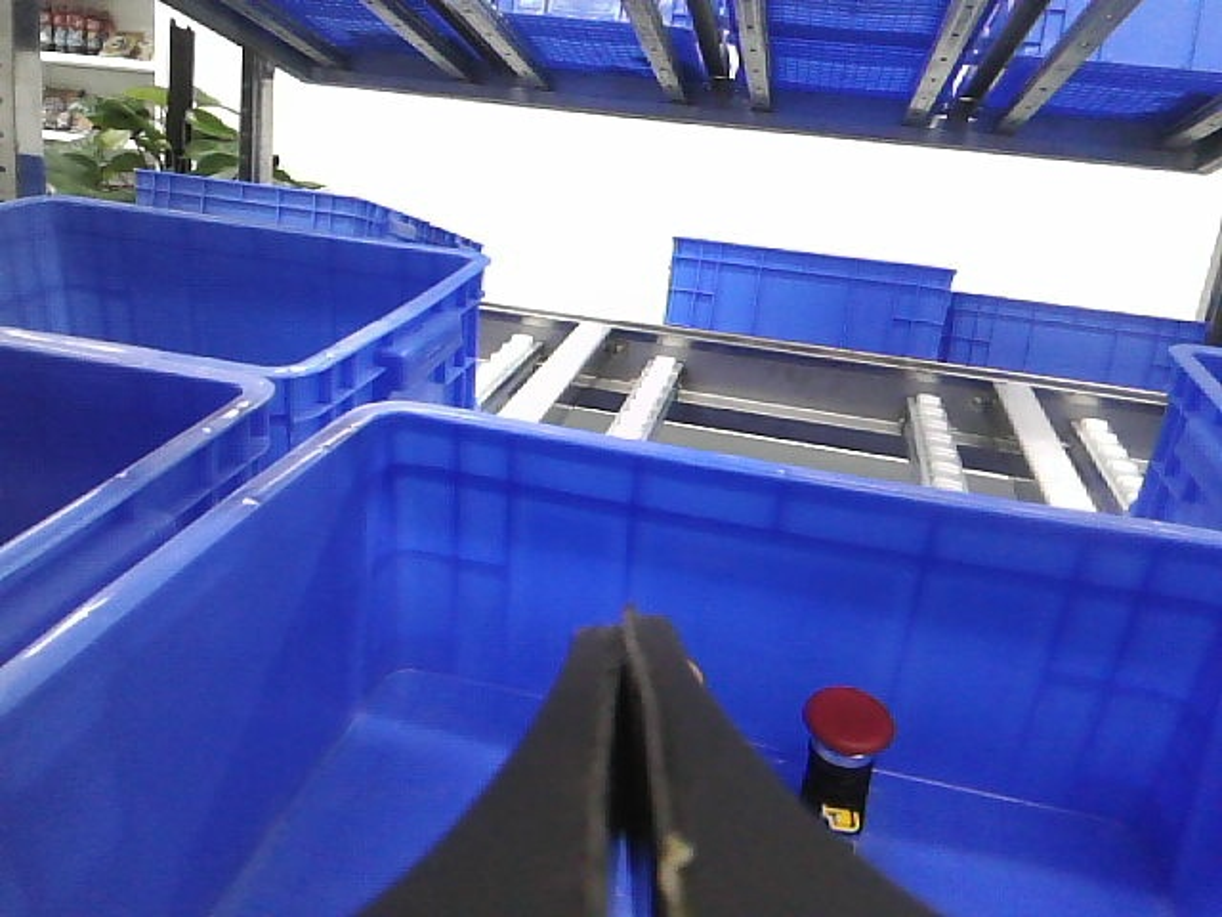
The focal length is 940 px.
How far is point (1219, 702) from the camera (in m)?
0.414
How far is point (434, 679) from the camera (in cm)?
52.4
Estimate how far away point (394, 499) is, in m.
0.487
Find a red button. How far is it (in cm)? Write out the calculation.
Position in the image: (850, 721)
Opposite edges: (804, 720), (890, 720)
Size in pixels = 890 - 804 = 86 px
Actual size ≈ 3.7 cm
Depth = focal length · actual size / size in pixels = 940 · 3.7 / 86 = 40.4 cm
